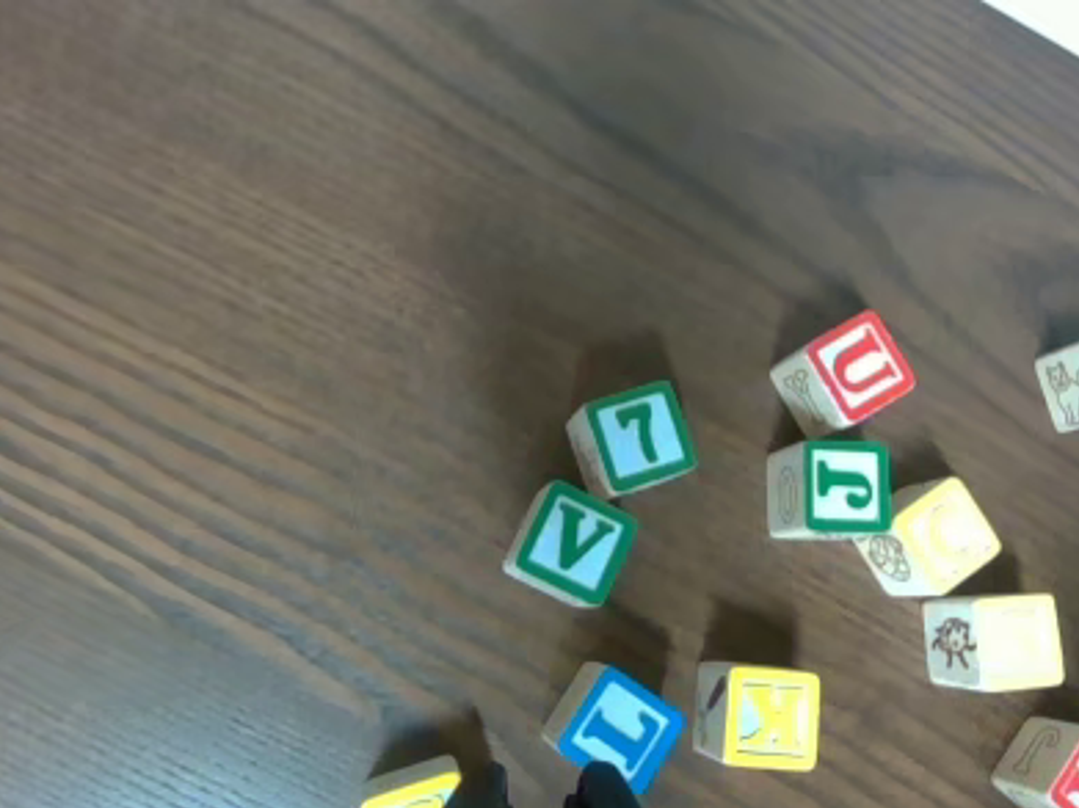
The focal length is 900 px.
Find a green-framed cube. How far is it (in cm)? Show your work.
Location: (627, 426)
Edges: (579, 458), (686, 423)
Span in the image = √((686 - 579)² + (458 - 423)²) = 113 px
Physical span ≈ 3.6 cm
Distance = focal length × physical span / span in the image = 900 × 3.6 / 113 = 28.7 cm
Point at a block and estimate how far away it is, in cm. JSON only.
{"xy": [1069, 776], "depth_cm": 29.0}
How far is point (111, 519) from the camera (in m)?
0.282
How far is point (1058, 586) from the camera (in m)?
0.330
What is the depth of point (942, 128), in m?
0.345
